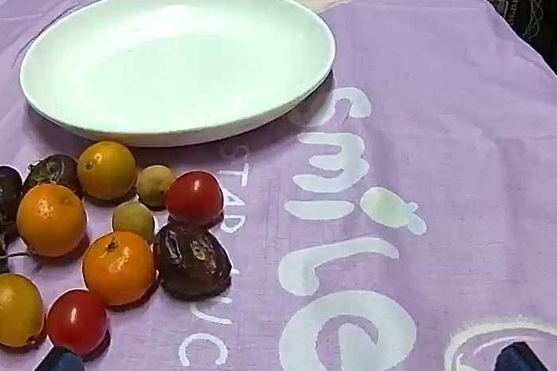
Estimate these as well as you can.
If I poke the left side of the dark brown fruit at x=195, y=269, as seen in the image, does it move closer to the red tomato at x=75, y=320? No
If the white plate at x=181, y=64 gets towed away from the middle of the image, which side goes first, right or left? Left
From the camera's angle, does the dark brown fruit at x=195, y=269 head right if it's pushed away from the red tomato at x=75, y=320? Yes
